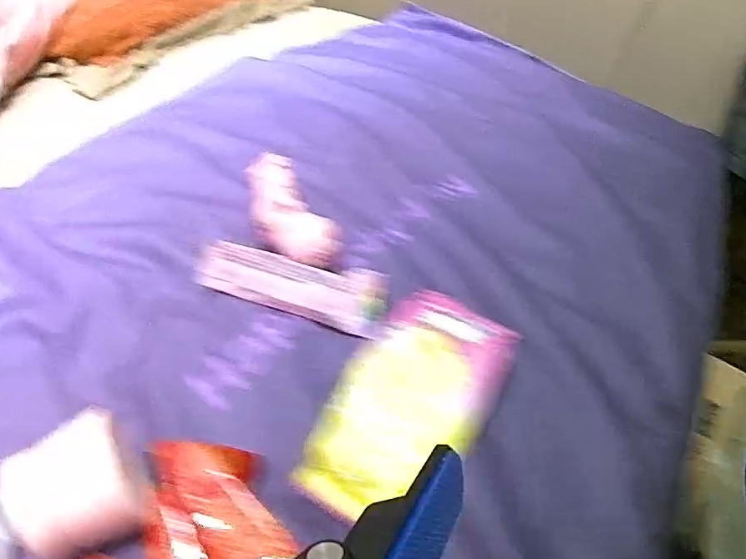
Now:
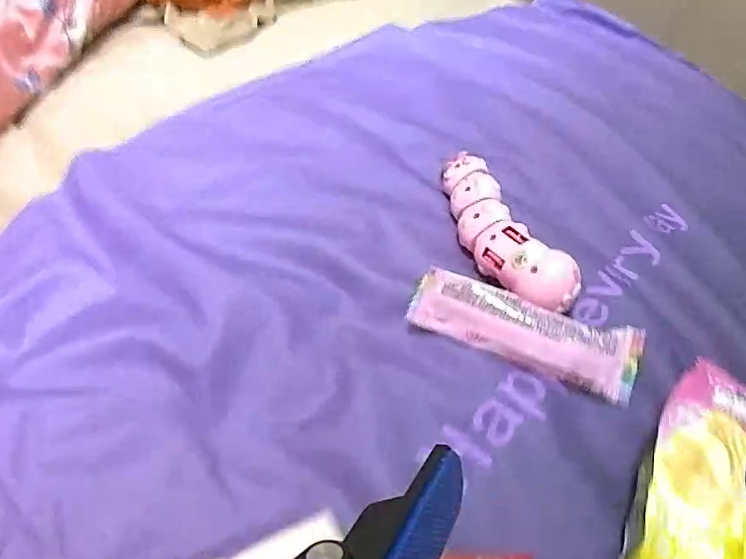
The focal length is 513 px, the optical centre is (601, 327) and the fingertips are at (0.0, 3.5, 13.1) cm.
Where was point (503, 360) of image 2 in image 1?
[265, 307]
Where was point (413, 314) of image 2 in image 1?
[200, 277]
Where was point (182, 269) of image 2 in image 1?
[54, 266]
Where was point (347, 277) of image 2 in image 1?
[164, 258]
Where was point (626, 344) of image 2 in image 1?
[365, 285]
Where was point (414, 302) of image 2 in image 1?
[201, 268]
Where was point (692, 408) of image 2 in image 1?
[400, 328]
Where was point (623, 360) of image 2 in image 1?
[361, 297]
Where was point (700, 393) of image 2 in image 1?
[412, 316]
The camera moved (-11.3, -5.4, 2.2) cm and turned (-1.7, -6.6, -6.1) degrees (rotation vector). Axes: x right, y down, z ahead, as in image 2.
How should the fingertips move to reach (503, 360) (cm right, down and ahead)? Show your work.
In image 1: (265, 307)
Lens distortion: too large to triangulate
Depth by eye: about 24.7 cm
Right of the camera = (x - centre x) * depth / focal length = (503 - 601) * 24.7 / 513 = -4.7 cm
Down from the camera = (y - centre y) * depth / focal length = (360 - 327) * 24.7 / 513 = 1.6 cm
Offset = (right, down, depth) - fingertips = (-4.7, 1.6, 24.7) - (0.0, 3.5, 13.1) = (-4.7, -1.9, 11.6) cm
If I closed now, would that point be between the fingertips? no
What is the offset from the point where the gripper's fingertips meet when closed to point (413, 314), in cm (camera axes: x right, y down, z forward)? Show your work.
In image 1: (200, 277)
Lens distortion: too large to triangulate
Depth by eye: about 23.8 cm
Right of the camera: about -9.1 cm
Down from the camera: about -0.7 cm
Offset = (right, down, depth) - fingertips = (-9.1, -0.7, 23.8) - (0.0, 3.5, 13.1) = (-9.1, -4.2, 10.7) cm
If I closed now, would that point be between the fingertips? no
